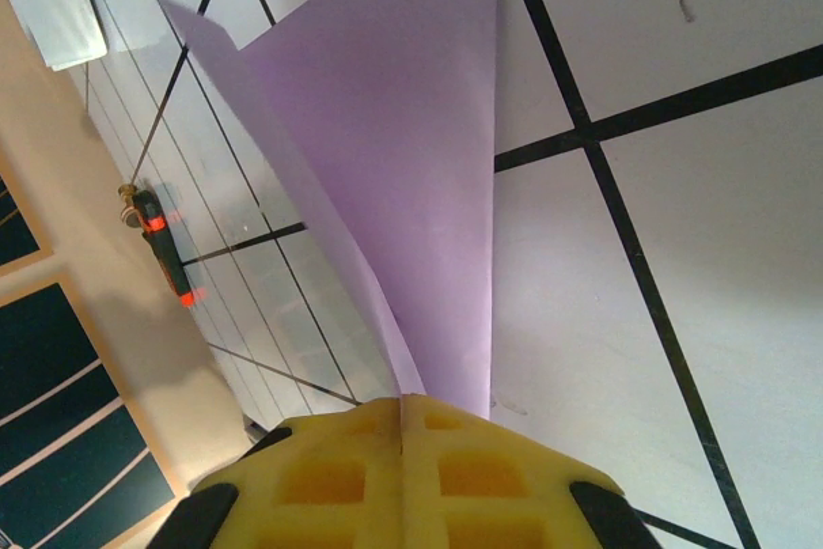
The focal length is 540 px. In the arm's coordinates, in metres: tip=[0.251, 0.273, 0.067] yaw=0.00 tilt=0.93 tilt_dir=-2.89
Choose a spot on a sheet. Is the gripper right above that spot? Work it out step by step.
Sheet: pixel (402, 142)
Going straight down, the gripper lands at: (591, 288)
Gap right in the picture ≈ -0.051 m
Gap up in the picture ≈ 0.019 m
Picture right, in the arm's axes = (cos(yaw), sin(yaw)) = (cos(0.00), sin(0.00)) = (1.000, 0.000)
Picture up, in the arm's axes = (-sin(yaw), cos(yaw)) = (0.000, 1.000)
Move = gap right × picture right + gap up × picture up = -0.051 × (1.000, 0.000) + 0.019 × (0.000, 1.000) = (-0.051, 0.019) m
New position = tip + move = (0.251, 0.273) + (-0.051, 0.019) = (0.200, 0.292) m
Distance to move = √((-0.051)² + 0.019²) = 0.054 m
Lined up (within 0.02 m)? 0.054 ≥ 0.02, so no
